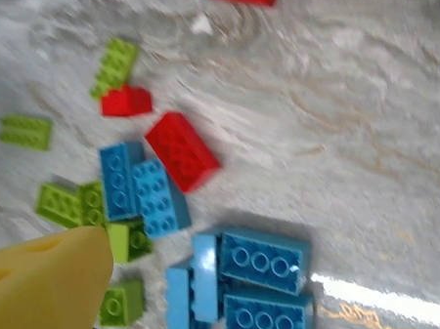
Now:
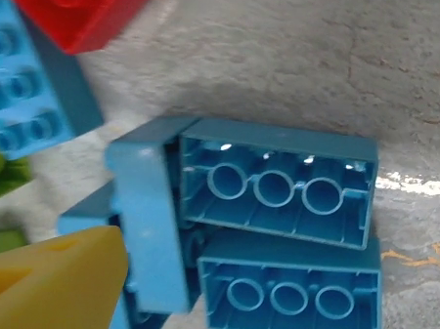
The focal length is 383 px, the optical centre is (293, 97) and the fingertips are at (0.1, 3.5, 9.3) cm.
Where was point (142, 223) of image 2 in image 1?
[202, 274]
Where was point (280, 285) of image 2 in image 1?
[260, 314]
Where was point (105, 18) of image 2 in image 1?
[200, 180]
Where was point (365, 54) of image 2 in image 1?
[307, 202]
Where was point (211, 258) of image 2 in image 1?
[230, 295]
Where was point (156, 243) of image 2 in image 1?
[207, 286]
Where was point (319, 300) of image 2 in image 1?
[277, 323]
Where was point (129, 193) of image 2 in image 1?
[199, 259]
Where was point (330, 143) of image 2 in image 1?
[288, 243]
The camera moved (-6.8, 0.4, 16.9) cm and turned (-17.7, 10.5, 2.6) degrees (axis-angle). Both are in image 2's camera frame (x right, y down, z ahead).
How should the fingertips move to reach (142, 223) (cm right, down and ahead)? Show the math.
Same point in image 1: (202, 274)
Lens distortion: small
Corrected for the turn = (202, 274) rotated by (17.7, -10.5, -2.6) degrees = (141, 156)
Parallax in y = 156 - 223 = -67 px
Pixels from centre = 156 - 97 = 59 px
Depth = (focal length × move down - pixels from centre × move ahead) / parallax = (383 × 0.4 - 59 × 16.9) / (-67) = (153.2 - 997.1) / (-67) = -843.9 / (-67) = 12.6 cm
Right of the camera = (x - centre x) × depth / focal length = (142 - 293) × 12.6 / 383 = -5.0 cm
Down from the camera = (y - centre y) × depth / focal length = (223 - 97) × 12.6 / 383 = 4.1 cm
Offset = (right, down, depth) - fingertips = (-5.0, 4.1, 12.6) - (0.1, 3.5, 9.3) = (-5.1, 0.6, 3.3) cm
Would closing now pinch that exact spot? no
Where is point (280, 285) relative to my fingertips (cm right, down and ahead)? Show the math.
Same point in image 1: (260, 314)
Lens distortion: small
Corrected for the turn = (260, 314) rotated by (17.7, -10.5, -2.6) degrees = (202, 184)
Parallax in y = 184 - 285 = -101 px
Pixels from centre = 184 - 97 = 87 px
Depth = (focal length × move down - pixels from centre × move ahead) / parallax = (383 × 0.4 - 87 × 16.9) / (-101) = (153.2 - 1470.3) / (-101) = -1317.1 / (-101) = 13.0 cm
Right of the camera = (x - centre x) × depth / focal length = (280 - 293) × 13.0 / 383 = -0.4 cm
Down from the camera = (y - centre y) × depth / focal length = (285 - 97) × 13.0 / 383 = 6.4 cm
Offset = (right, down, depth) - fingertips = (-0.4, 6.4, 13.0) - (0.1, 3.5, 9.3) = (-0.5, 2.9, 3.7) cm
Would closing now pinch that exact spot? no
